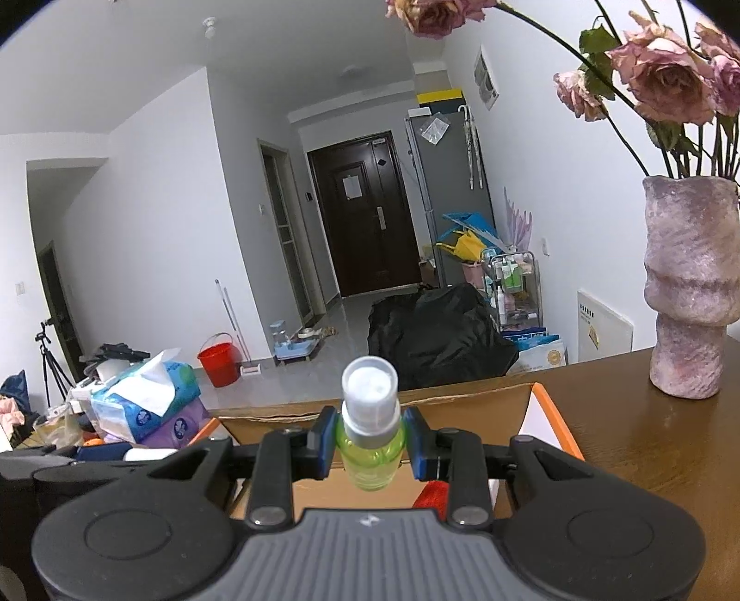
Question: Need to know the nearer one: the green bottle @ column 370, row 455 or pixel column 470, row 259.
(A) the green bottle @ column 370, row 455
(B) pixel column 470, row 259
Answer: A

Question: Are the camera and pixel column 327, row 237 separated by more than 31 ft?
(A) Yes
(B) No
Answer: B

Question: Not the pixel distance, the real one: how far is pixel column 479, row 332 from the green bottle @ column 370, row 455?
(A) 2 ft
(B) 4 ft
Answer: B

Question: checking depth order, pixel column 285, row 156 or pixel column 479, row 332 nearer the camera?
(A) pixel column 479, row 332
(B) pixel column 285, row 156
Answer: A

